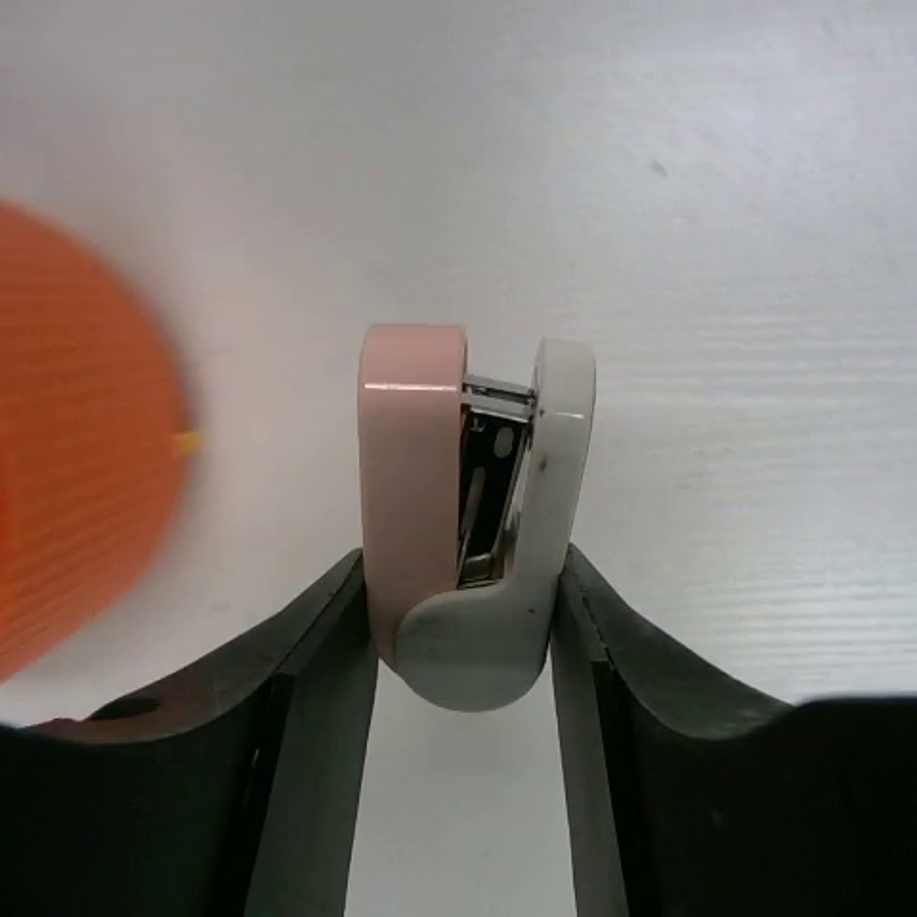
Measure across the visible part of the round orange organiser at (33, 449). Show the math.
True size ≈ 12.1 cm
Edge pixels: (32, 216), (32, 658)
Size in the image = 658 - 216 = 442 px
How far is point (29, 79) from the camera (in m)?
0.224
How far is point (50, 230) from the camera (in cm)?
21.8
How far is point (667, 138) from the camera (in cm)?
20.3
